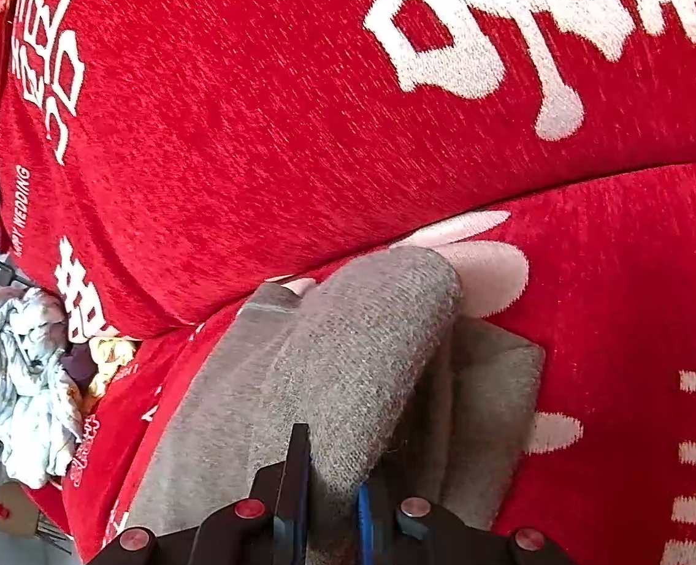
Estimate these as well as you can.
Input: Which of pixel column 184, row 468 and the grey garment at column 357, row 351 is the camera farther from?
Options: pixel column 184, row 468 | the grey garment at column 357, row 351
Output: pixel column 184, row 468
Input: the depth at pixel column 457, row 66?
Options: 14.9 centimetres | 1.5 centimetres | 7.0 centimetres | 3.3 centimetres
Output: 14.9 centimetres
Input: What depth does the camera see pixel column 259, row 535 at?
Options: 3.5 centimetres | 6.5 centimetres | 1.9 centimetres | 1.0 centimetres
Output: 6.5 centimetres
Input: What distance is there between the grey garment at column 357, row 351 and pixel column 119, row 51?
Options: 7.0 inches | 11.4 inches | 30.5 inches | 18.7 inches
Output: 11.4 inches
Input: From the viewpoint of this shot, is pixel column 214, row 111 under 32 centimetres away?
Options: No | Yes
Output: Yes
